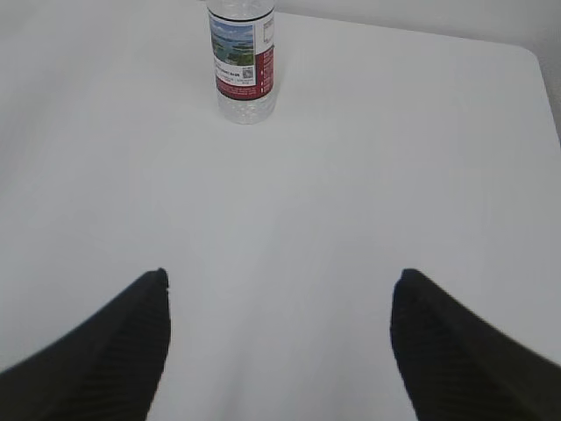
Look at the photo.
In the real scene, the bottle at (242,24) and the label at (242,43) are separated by 1.9 centimetres, point to point.
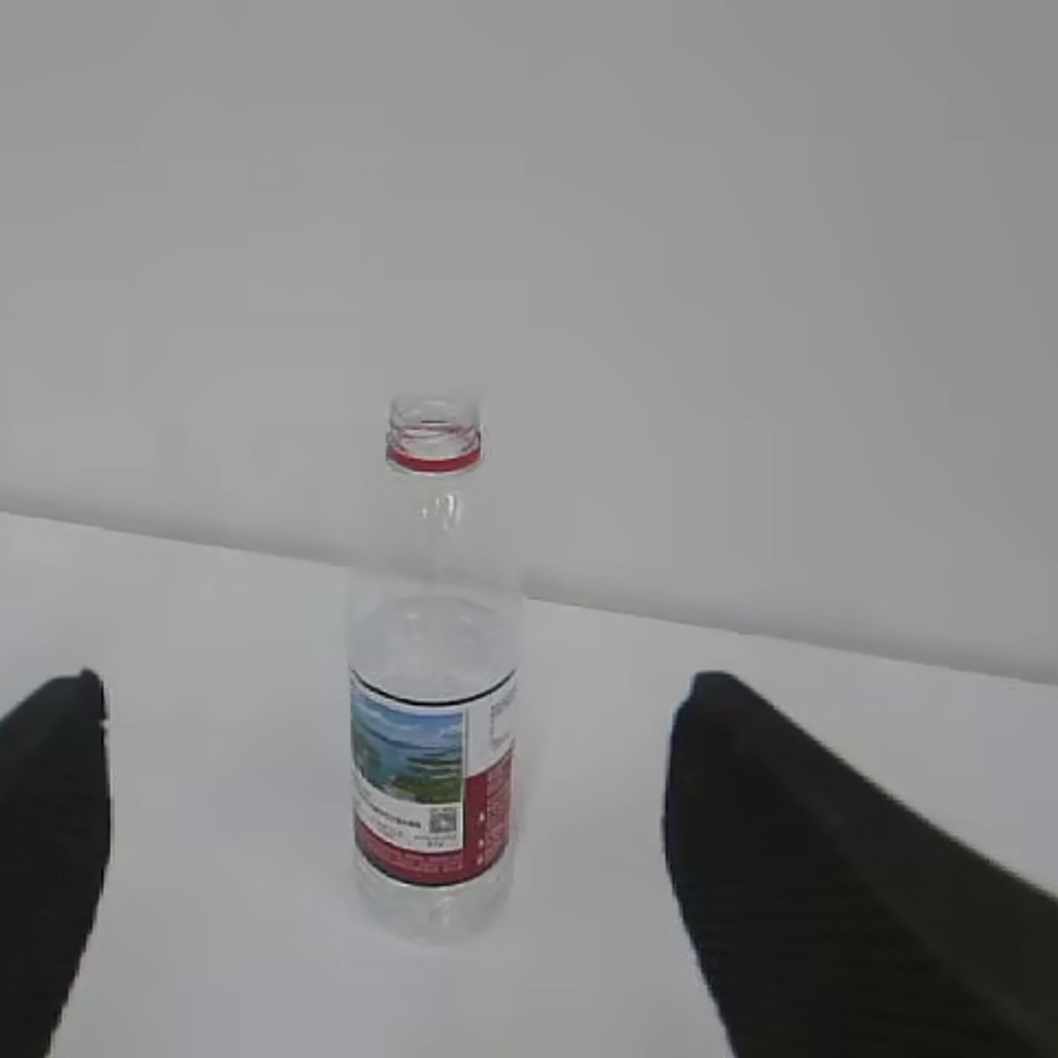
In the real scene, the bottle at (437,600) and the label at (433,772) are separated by 6.6 centimetres, point to point.
